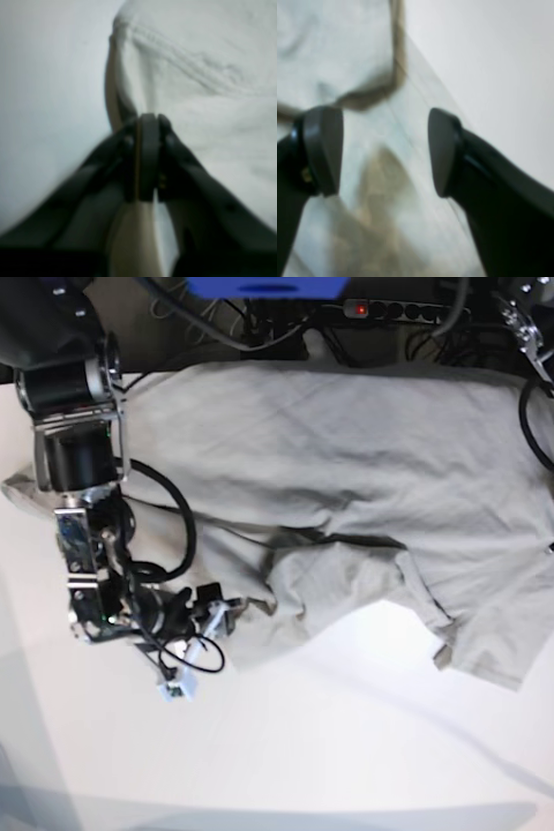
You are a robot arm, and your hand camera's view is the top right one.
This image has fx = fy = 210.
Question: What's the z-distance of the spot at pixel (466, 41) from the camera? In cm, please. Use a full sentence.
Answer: From the viewpoint of this photo, the spot at pixel (466, 41) is 14.5 cm away.

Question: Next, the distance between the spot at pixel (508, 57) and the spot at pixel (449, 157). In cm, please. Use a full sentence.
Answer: The distance of the spot at pixel (508, 57) from the spot at pixel (449, 157) is about 9.5 cm.

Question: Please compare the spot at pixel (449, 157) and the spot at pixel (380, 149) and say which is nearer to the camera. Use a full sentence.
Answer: Of the spot at pixel (380, 149) and the spot at pixel (449, 157), the one nearer the lens is the spot at pixel (449, 157).

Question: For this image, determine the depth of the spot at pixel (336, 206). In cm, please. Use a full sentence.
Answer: The camera sees the spot at pixel (336, 206) at a depth of 15.7 cm.

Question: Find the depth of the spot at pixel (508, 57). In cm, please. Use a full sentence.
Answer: The distance between the camera and the spot at pixel (508, 57) comes out to 14.5 cm.

